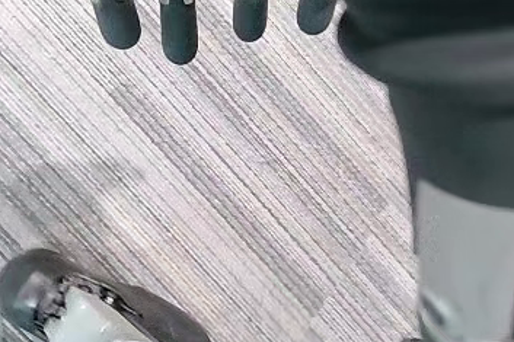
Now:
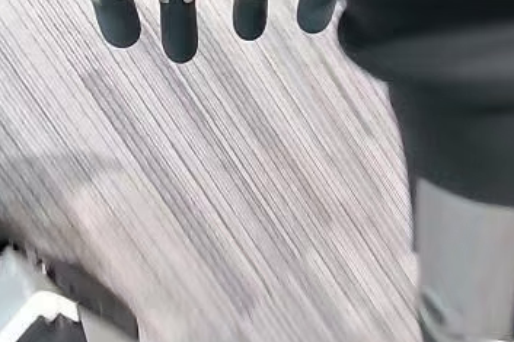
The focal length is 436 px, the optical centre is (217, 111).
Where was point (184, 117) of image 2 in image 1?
[219, 118]
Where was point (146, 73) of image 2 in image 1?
[173, 78]
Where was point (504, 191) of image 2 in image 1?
on the gripper
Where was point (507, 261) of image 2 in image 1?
on the gripper
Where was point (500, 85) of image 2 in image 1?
on the gripper
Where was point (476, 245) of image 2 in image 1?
on the gripper
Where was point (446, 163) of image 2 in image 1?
on the gripper
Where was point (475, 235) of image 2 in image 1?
on the gripper
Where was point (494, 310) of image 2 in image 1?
on the gripper
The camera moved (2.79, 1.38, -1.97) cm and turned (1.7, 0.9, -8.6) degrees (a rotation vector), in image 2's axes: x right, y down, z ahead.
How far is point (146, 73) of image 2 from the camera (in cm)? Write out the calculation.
Match in image 1: (173, 78)
Lens distortion: small
Corrected for the turn = (173, 78) rotated by (-1.7, -0.9, 8.6) degrees = (171, 84)
Shift in x = 171 − 146 = 25 px
Pixels from centre = 171 − 217 = -46 px
Depth = (focal length × move right − pixels from centre × move ahead) / shift = (436 × 2.79 − (-46) × (-1.97)) / 25 = (1216.44 − 90.62) / 25 = 1125.82 / 25 = 45.0 cm
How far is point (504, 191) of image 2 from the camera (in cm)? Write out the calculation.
Match in image 1: it moves with the camera, so can't triangulate
Estimated depth ≈ 5.3 cm
